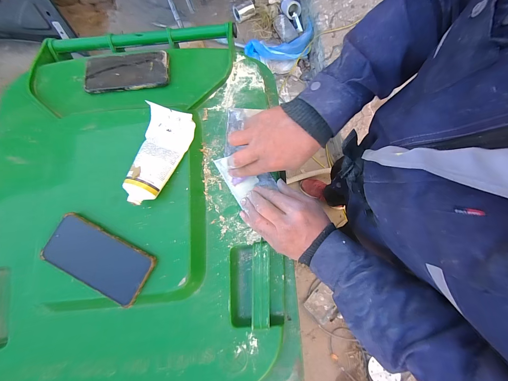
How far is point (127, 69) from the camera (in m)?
0.456
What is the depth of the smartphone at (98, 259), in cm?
36.1
